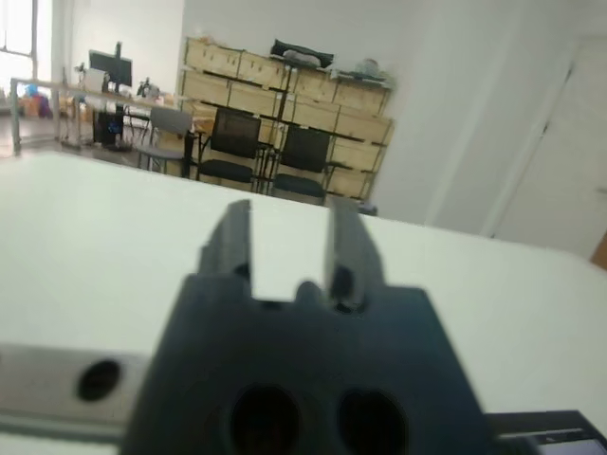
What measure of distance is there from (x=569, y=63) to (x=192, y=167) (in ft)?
10.865

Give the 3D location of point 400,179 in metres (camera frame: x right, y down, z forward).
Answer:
(1.263, -0.548, 3.108)

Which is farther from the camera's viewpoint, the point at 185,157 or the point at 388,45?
the point at 388,45

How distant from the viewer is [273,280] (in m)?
0.340

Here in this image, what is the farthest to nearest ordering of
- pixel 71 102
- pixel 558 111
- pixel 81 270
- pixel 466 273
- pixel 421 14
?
pixel 71 102, pixel 421 14, pixel 558 111, pixel 466 273, pixel 81 270

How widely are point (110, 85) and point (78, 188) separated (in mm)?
3879

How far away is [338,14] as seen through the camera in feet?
9.952

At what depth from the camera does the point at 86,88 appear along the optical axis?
3135mm

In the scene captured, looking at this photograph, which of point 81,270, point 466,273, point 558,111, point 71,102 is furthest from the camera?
point 71,102

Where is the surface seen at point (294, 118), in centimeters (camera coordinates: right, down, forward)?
(8.1, -119.6, 301.5)

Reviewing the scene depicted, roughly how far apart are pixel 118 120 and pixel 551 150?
14.842ft

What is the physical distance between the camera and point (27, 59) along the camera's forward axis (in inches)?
128.83

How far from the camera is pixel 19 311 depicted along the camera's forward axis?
220mm

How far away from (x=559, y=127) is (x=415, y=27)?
5.688ft

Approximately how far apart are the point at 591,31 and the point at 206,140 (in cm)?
332.1

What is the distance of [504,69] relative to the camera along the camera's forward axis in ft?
8.006

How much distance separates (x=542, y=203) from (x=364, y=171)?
1.597 meters

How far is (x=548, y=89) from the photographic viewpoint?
7.516 ft

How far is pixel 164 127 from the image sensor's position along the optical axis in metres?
2.461

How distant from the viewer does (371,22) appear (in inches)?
120.70

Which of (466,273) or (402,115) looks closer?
(466,273)

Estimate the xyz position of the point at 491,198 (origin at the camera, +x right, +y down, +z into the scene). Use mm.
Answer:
(1936, -287, 2638)

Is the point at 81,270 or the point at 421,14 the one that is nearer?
the point at 81,270
